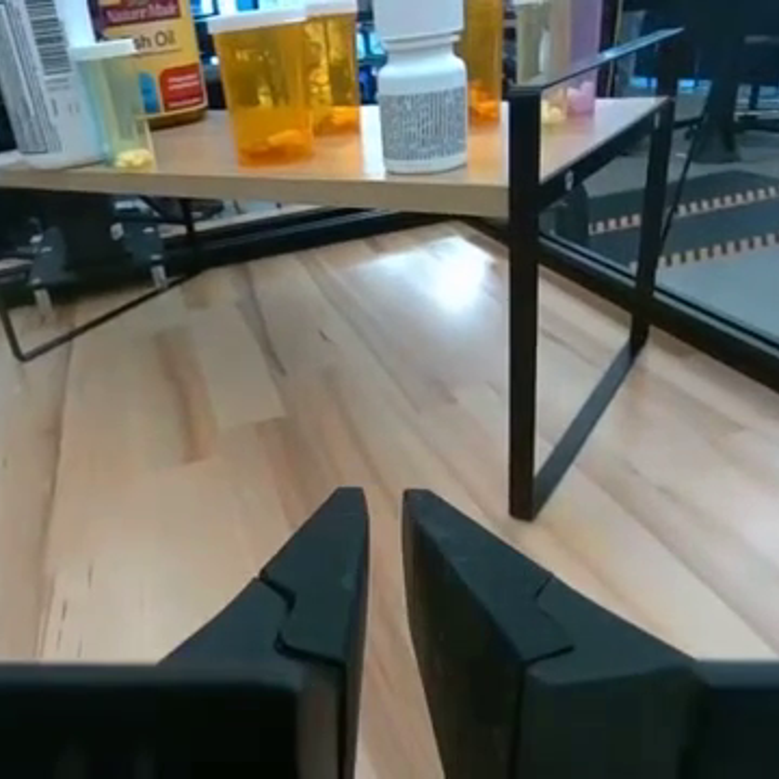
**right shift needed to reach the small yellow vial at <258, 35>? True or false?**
False.

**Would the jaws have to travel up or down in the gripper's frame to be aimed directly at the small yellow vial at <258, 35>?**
Up.

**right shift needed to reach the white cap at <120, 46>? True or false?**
False.

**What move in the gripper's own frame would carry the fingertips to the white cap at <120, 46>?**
Left by 11.6 cm, up by 9.5 cm and forward by 30.1 cm.

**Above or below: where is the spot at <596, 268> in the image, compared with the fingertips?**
Above.

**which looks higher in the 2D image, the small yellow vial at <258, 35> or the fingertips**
The small yellow vial at <258, 35>.

